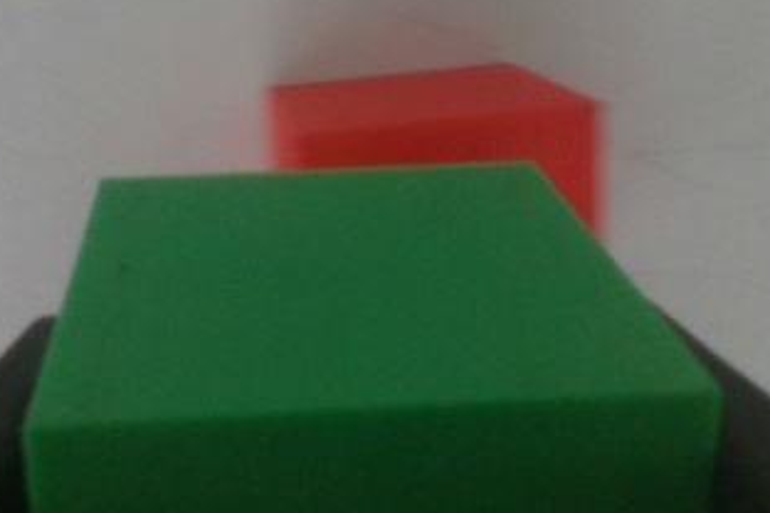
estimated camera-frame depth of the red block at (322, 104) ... 20.5 centimetres
